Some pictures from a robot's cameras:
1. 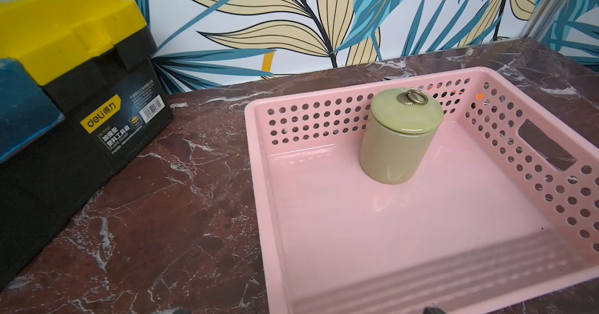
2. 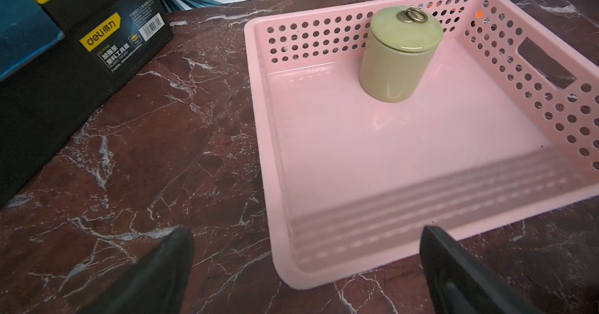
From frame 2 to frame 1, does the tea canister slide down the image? yes
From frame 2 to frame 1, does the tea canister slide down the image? yes
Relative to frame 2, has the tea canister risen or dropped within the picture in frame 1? dropped
